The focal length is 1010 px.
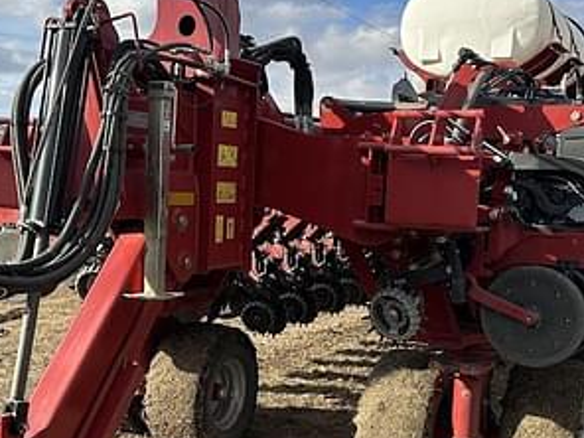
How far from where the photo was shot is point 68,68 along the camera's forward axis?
122 inches

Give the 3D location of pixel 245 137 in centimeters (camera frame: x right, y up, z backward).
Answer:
(-19, 33, -413)

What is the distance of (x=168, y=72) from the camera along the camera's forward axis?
3.65 metres

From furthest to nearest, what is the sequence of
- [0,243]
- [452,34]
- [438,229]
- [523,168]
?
[452,34] > [523,168] > [438,229] > [0,243]

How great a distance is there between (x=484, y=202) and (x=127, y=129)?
2444 mm

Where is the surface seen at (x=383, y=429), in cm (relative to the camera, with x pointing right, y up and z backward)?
(43, -100, -476)

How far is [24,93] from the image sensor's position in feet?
10.4

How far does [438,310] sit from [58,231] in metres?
2.68

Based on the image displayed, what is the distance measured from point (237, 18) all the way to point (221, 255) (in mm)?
1210

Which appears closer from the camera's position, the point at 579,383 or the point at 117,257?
the point at 117,257

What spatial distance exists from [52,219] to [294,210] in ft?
5.60

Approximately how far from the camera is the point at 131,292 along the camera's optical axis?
10.8 ft

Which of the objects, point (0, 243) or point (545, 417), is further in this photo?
point (545, 417)

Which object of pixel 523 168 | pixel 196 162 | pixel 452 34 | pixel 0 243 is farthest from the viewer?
pixel 452 34

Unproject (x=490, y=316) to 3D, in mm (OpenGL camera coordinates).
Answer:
(947, -469, -4852)

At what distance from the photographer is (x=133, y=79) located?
329 cm

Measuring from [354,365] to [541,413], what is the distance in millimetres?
3425

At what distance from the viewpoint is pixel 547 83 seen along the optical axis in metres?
7.23

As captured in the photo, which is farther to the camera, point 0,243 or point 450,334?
point 450,334

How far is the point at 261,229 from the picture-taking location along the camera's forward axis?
6636 millimetres

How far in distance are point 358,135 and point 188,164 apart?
1509mm

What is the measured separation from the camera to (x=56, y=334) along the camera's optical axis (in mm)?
9144

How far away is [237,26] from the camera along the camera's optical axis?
4.52 meters
